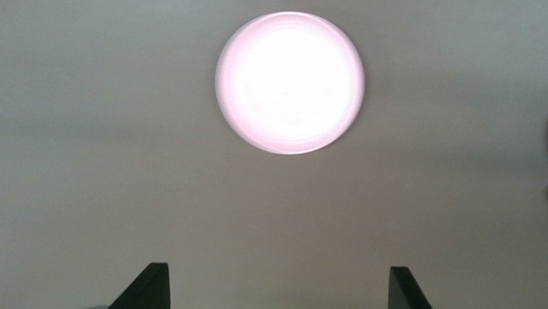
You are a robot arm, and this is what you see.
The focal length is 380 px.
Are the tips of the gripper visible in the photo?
Yes, two dark gripper tips can be seen at the bottom edge.
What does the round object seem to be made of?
Probably smooth plastic
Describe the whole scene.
A round, pale pink object with a very bright white center lies on a plain grayish surface. Two dark gripper fingers poke in from the bottom edge, and the rest of the surface is mostly empty.
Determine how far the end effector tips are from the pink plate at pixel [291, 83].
40.6 centimetres
